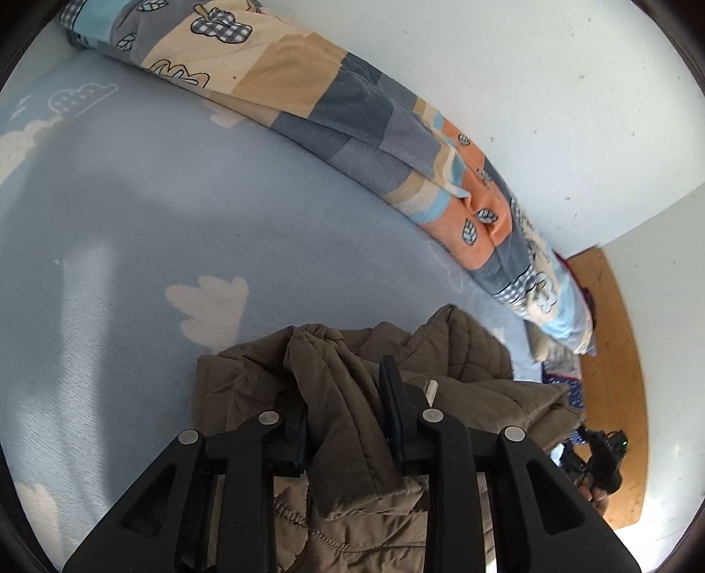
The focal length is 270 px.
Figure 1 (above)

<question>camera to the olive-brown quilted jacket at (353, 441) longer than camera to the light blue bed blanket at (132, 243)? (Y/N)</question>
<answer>N</answer>
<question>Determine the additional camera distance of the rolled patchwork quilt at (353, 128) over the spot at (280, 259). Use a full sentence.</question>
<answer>Relative to the spot at (280, 259), the rolled patchwork quilt at (353, 128) is further back by 2.3 inches.</answer>
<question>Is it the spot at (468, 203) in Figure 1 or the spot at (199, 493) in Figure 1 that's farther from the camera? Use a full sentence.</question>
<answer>For the spot at (468, 203) in Figure 1 versus the spot at (199, 493) in Figure 1, the deeper object is the spot at (468, 203) in Figure 1.</answer>
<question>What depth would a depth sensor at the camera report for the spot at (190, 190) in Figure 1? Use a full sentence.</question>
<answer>From the lens, the spot at (190, 190) in Figure 1 is about 9.6 inches away.</answer>
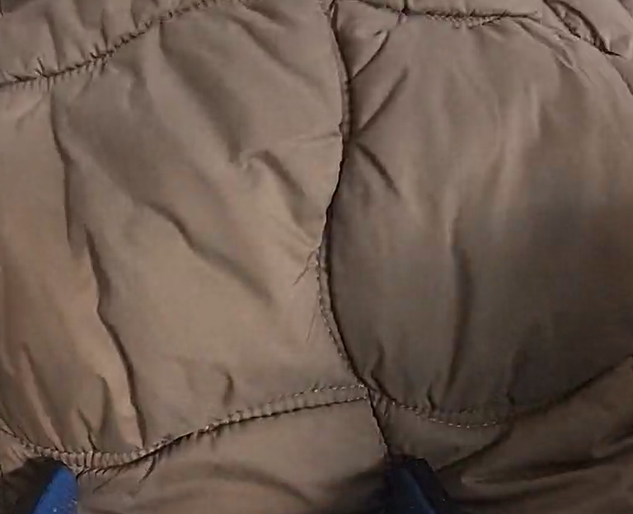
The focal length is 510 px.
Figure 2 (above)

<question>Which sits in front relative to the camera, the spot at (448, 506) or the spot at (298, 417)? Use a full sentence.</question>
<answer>Comparing the spot at (448, 506) with the spot at (298, 417), the nearer to the camera is the spot at (448, 506).</answer>
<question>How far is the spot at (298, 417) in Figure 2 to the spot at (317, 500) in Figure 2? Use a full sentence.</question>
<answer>The segment joining the spot at (298, 417) in Figure 2 and the spot at (317, 500) in Figure 2 has a length of 0.8 inches.</answer>
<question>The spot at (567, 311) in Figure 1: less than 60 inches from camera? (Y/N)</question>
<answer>Y</answer>
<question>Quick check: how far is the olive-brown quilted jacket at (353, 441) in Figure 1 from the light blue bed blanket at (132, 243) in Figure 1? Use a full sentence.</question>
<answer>As the crow flies, the olive-brown quilted jacket at (353, 441) in Figure 1 to the light blue bed blanket at (132, 243) in Figure 1 is 9.8 inches.</answer>
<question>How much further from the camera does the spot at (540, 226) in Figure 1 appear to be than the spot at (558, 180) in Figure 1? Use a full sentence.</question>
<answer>Relative to the camera, the spot at (540, 226) in Figure 1 is deeper than the spot at (558, 180) in Figure 1 by 8.3 inches.</answer>
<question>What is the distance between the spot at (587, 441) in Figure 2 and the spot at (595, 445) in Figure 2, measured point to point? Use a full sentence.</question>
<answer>The straight-line distance between the spot at (587, 441) in Figure 2 and the spot at (595, 445) in Figure 2 is 0.1 inches.</answer>
